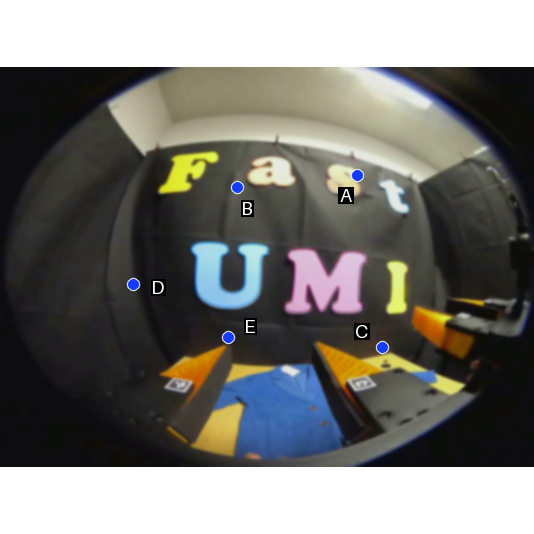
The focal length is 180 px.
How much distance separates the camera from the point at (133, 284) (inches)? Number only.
27.9
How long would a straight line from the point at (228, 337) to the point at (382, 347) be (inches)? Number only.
29.6
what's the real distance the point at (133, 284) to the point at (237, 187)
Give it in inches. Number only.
29.2
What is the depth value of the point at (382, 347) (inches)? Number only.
26.4
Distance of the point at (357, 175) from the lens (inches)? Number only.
29.2
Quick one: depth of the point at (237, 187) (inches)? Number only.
29.0
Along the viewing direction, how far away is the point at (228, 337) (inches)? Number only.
27.7
